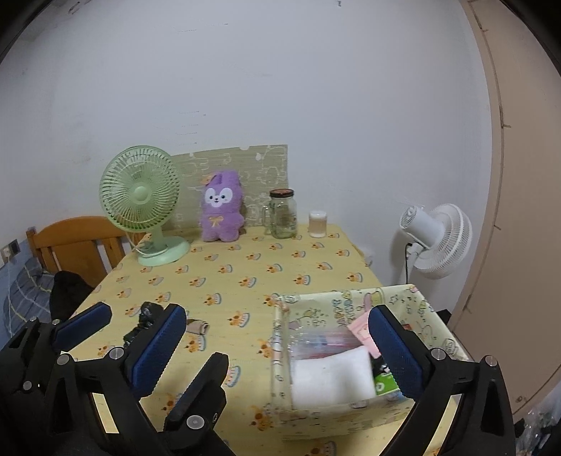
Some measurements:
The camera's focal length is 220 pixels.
The depth of the spot at (394, 368) is 7.1 centimeters.
The depth of the spot at (145, 339) is 7.1 centimeters.
The depth of the spot at (303, 88) is 62.1 centimeters.
The depth of the spot at (375, 71) is 59.7 centimeters.
